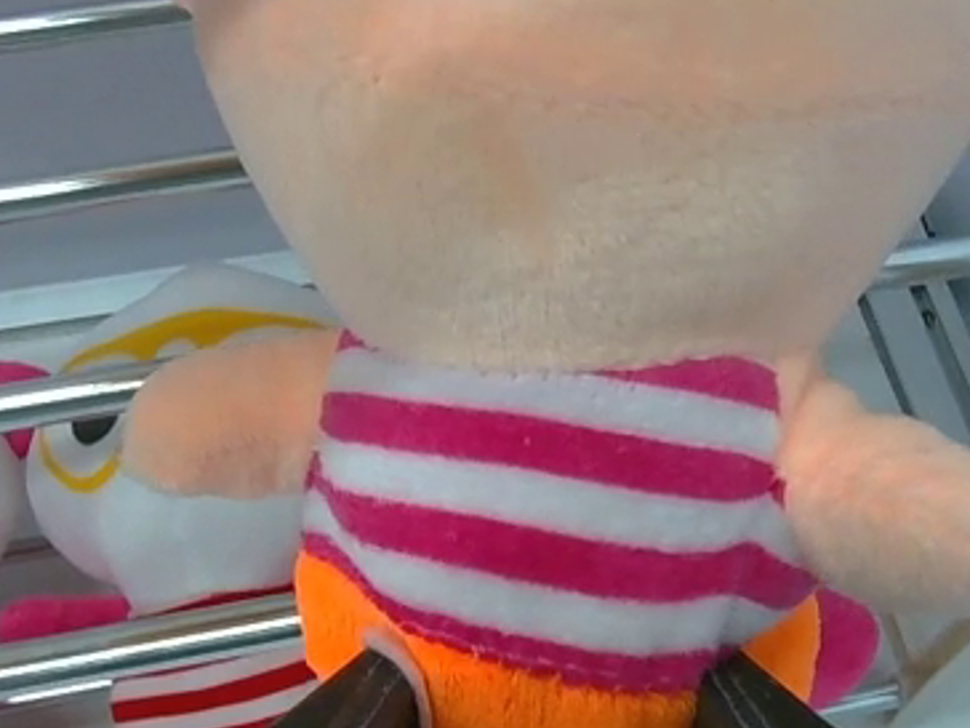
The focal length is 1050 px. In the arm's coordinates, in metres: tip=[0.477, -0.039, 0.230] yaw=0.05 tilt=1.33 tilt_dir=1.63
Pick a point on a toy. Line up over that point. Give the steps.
Toy: pixel (590, 140)
Going straight down, the gripper lands at: (536, 648)
Error right in the image ~ 0.005 m
Error up in the image ~ 0.024 m
Image right, in the arm's axes = (cos(yaw), sin(yaw)) = (cos(0.05), sin(0.05)) = (0.999, 0.050)
Image up, in the arm's axes = (-sin(yaw), cos(yaw)) = (-0.050, 0.999)
Move = error right * image right + error up * image up = 0.005 * (0.999, 0.050) + 0.024 * (-0.050, 0.999) = (0.004, 0.024) m
Target = tip + move = (0.477, -0.039) + (0.004, 0.024) = (0.481, -0.015) m
Distance to move = sqrt(0.004**2 + 0.024**2) = 0.024 m
Lined up to begin with (within 0.02 m)? 0.024 >= 0.02, so no
